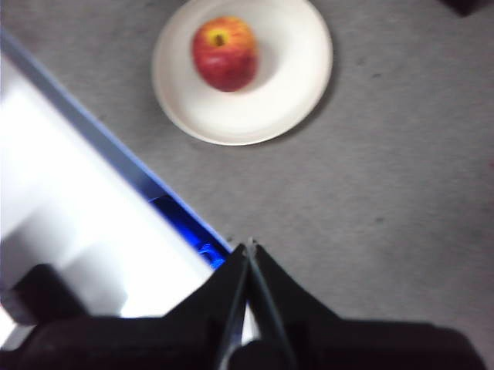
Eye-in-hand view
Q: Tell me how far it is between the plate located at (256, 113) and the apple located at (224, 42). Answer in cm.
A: 8.5 centimetres
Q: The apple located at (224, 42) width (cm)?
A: 6.7 centimetres
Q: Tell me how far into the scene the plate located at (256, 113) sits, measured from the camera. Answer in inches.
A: 15.8 inches
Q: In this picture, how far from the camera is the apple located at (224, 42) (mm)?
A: 354 millimetres
